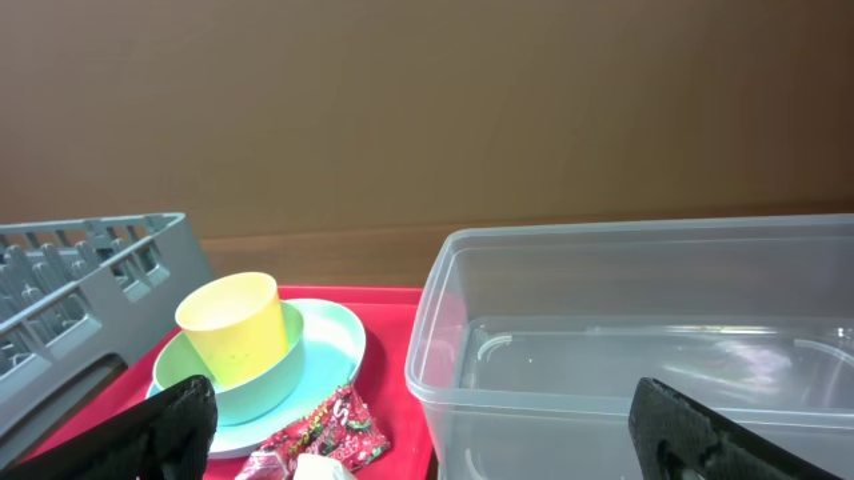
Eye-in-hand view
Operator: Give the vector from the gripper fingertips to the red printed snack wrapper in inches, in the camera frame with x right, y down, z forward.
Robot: (-2.3, 3.8, 7.7)
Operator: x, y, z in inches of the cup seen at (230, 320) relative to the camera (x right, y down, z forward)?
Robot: (-5.9, 2.5, 13.1)
